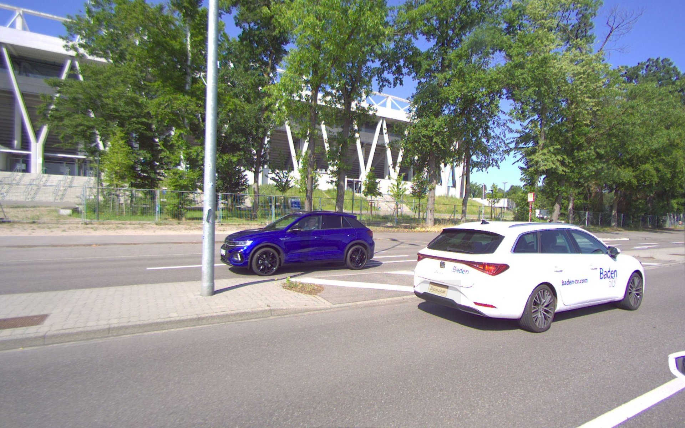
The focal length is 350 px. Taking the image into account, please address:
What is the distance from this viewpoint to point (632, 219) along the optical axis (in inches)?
2119

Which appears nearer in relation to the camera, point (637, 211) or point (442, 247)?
point (442, 247)

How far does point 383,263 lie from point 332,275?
3877 millimetres

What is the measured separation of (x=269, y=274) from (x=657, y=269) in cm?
1158

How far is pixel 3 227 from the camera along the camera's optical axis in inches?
591

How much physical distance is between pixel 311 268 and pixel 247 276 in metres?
2.28

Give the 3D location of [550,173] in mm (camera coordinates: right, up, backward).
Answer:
(21604, 4302, -36898)

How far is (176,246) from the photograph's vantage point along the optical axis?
13425 mm

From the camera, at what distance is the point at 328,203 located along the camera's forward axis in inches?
2424

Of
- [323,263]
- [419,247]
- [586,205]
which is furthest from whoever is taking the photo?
[586,205]

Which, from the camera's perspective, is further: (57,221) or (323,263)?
(57,221)

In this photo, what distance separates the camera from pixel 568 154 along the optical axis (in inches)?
1324

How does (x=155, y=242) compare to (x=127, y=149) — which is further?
(x=127, y=149)

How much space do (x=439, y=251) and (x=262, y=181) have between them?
6629cm

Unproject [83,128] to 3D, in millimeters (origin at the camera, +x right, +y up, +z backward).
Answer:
(-22199, 7207, -29802)

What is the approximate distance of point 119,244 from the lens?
13.2 metres

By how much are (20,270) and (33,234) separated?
700 cm

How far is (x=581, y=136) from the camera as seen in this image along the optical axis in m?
32.4

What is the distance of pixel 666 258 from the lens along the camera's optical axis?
13450mm

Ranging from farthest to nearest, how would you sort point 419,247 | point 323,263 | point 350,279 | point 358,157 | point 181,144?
1. point 358,157
2. point 181,144
3. point 323,263
4. point 350,279
5. point 419,247

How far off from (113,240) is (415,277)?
13483 mm

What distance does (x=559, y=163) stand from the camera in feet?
113

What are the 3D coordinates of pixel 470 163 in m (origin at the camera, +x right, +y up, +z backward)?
(10.78, 4.38, -30.21)
